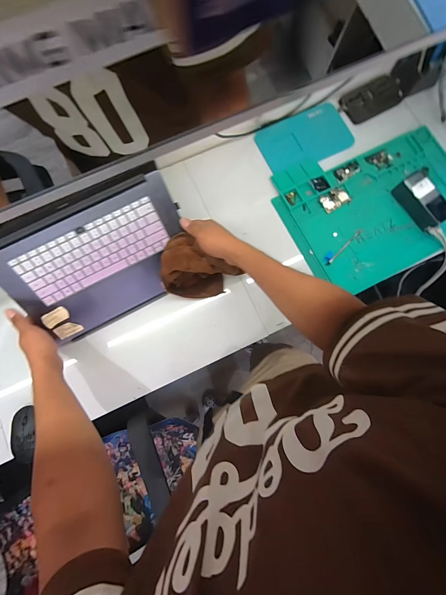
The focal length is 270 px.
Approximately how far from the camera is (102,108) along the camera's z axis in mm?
409

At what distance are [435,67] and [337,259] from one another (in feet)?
1.597

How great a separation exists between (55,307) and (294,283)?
467mm

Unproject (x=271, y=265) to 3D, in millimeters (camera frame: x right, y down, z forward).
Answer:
(79, -52, 440)

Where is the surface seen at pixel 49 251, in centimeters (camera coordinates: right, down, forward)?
(-31.8, -8.4, 49.2)

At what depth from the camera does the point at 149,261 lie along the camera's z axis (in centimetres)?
66.8

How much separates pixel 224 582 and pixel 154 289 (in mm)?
591

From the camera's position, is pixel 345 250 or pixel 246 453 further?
pixel 345 250

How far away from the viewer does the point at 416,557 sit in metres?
0.138

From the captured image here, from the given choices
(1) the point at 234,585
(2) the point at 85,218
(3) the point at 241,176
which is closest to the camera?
(1) the point at 234,585

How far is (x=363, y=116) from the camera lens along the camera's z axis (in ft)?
2.194

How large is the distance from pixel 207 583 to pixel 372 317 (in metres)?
0.282

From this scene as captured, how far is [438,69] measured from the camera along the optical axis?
2.011ft

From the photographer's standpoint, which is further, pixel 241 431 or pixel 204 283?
pixel 204 283

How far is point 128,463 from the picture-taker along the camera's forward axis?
30.95 inches

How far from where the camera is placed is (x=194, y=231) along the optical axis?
1.709 ft

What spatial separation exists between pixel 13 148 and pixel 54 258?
139.7 centimetres

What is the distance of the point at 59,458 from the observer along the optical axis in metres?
0.346

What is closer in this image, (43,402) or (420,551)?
(420,551)

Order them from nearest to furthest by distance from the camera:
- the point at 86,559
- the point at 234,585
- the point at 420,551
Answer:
1. the point at 420,551
2. the point at 234,585
3. the point at 86,559

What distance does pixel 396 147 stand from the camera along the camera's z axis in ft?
2.156

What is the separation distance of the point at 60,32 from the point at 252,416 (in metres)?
0.373

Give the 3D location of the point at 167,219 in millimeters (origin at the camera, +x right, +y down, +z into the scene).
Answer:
(-110, -155, 534)
